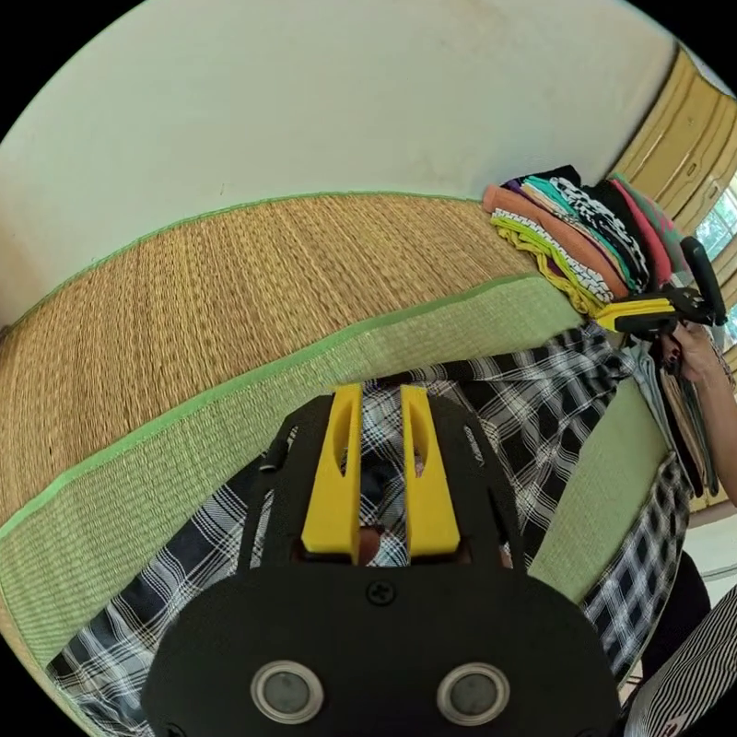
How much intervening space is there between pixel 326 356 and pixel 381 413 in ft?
0.273

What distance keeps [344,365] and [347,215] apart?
0.302m

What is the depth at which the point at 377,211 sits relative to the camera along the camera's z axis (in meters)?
0.443

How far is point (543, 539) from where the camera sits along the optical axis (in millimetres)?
211

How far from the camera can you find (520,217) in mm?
513

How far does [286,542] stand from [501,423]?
280 millimetres

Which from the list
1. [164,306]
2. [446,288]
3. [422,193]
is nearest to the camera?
[164,306]

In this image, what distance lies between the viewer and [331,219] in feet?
1.299

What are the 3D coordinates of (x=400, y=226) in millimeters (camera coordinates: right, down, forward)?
(55, -261, 436)

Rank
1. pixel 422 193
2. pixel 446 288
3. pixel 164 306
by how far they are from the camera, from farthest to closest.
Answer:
1. pixel 422 193
2. pixel 446 288
3. pixel 164 306

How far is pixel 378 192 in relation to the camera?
0.487 metres

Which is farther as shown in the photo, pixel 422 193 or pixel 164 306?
pixel 422 193

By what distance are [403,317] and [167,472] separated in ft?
1.006

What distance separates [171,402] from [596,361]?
0.656 meters

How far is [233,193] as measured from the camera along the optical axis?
0.350 meters

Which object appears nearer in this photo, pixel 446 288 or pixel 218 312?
pixel 218 312

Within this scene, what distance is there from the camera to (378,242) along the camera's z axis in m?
0.391

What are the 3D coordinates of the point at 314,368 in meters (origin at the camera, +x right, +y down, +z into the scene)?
(-0.055, -0.001, 0.260)

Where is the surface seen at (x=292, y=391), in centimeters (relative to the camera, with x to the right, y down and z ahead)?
(-7.3, 2.2, 24.3)

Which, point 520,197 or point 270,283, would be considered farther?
point 520,197

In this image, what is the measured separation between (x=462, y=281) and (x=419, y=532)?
1.342 ft

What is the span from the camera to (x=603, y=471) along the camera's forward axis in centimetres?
27.0

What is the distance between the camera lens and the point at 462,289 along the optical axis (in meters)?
0.386
